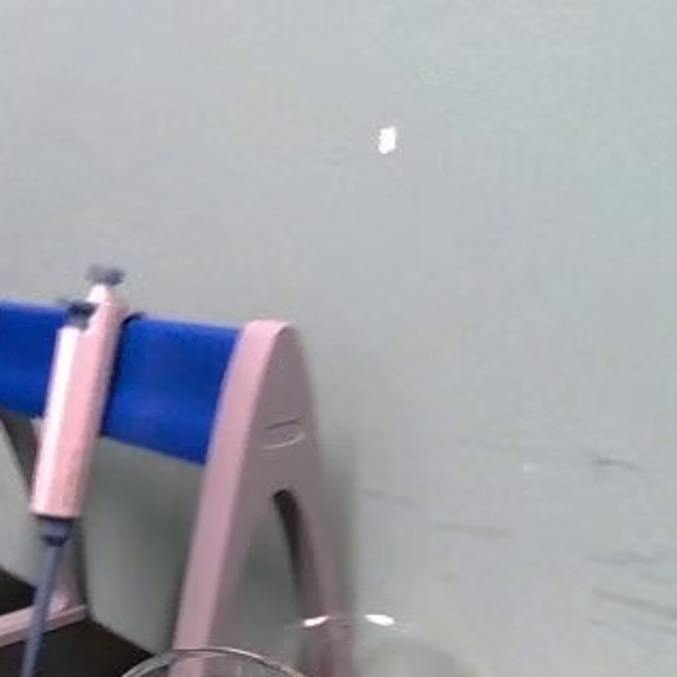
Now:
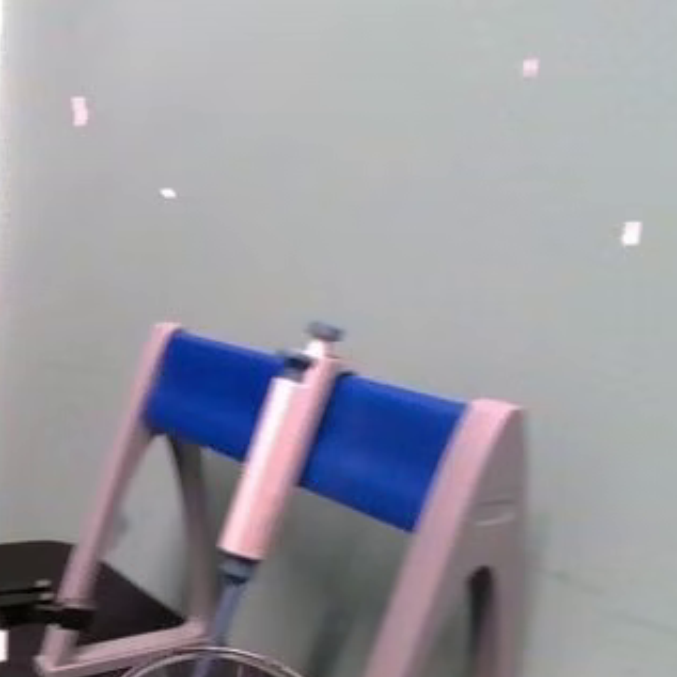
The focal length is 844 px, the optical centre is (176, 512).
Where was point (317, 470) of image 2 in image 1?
[116, 418]
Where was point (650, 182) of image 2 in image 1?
[396, 87]
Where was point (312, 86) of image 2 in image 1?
[88, 35]
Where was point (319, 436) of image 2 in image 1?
[115, 383]
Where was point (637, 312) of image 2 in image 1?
[403, 219]
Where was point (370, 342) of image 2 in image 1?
[176, 288]
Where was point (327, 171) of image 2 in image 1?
[114, 120]
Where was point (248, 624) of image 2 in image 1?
[108, 592]
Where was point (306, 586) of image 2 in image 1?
[154, 544]
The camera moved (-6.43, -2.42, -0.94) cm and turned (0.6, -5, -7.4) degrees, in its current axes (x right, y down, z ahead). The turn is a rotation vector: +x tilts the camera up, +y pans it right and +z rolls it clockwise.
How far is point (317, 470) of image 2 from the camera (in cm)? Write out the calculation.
Match in image 1: (116, 418)
Lens distortion: small
Without the rotation = (116, 418) rotated by (-0.6, 5, 7.4) degrees = (202, 425)
Disparity in x = 202 − 317 = -115 px
Pixels from centre = 202 − 176 = 26 px
Depth = (focal length × move right − pixels from centre × move ahead) / disparity = (844 × (-6.43) − 26 × (-0.94)) / (-115) = (-5426.92 − (-24.44)) / (-115) = -5402.48 / (-115) = 47.0 cm
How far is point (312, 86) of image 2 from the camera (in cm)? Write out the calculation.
Match in image 1: (88, 35)
Lens distortion: small
Without the rotation = (88, 35) rotated by (-0.6, 5, 7.4) degrees = (223, 45)
Disparity in x = 223 − 312 = -89 px
Pixels from centre = 223 − 176 = 47 px
Depth = (focal length × move right − pixels from centre × move ahead) / disparity = (844 × (-6.43) − 47 × (-0.94)) / (-89) = (-5426.92 − (-44.18)) / (-89) = -5382.74 / (-89) = 60.5 cm
